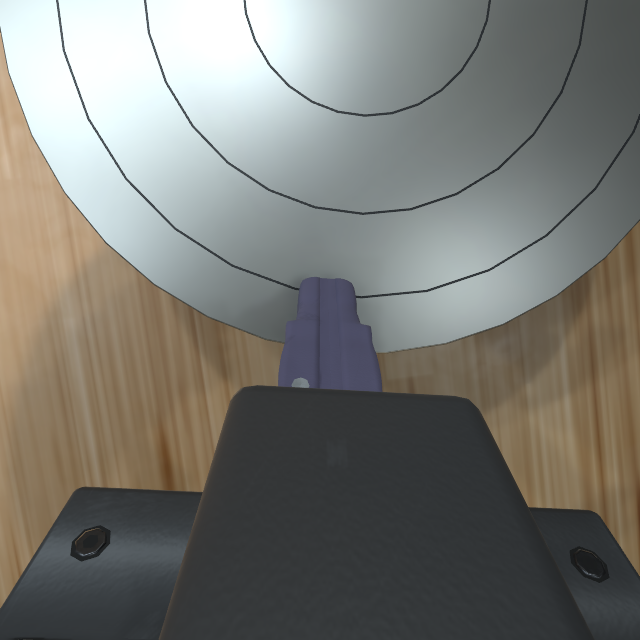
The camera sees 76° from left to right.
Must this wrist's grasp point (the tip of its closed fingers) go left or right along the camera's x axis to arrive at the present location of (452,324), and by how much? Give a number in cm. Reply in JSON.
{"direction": "right", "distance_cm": 5.4}

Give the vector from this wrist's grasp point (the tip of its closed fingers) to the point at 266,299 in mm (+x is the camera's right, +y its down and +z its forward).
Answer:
(-25, 1, 3)

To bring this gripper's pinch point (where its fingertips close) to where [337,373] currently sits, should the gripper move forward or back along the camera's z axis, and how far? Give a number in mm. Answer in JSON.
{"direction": "back", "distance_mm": 60}

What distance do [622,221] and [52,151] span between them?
0.24m

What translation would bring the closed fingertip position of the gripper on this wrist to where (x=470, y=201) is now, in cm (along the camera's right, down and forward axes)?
(6.1, -4.0, 0.2)

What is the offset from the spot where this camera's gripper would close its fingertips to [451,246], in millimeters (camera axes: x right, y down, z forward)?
(53, -21, 3)

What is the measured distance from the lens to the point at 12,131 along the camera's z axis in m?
0.28

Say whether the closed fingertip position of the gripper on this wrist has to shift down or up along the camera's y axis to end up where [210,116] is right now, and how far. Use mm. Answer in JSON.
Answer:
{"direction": "up", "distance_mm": 74}

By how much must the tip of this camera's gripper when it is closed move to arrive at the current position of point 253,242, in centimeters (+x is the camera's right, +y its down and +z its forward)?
(-3.0, -2.3, 0.2)

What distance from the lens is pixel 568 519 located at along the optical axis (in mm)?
61

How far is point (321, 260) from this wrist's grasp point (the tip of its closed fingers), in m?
0.02

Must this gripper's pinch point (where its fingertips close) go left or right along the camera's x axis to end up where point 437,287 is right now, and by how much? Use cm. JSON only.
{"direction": "right", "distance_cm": 4.8}

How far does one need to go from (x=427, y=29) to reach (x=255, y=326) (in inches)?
5.56

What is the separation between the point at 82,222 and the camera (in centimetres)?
28.1

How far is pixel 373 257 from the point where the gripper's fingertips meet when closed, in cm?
2.6

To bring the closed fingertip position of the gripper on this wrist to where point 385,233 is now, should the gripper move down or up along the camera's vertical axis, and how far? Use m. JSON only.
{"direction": "up", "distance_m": 0.027}

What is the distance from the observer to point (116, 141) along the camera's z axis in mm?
166

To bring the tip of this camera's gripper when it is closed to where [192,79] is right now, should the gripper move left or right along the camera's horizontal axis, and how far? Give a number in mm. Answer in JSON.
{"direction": "left", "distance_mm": 55}

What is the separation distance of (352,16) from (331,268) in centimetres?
10.2

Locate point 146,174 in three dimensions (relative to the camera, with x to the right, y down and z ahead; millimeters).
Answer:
(-72, -60, 167)
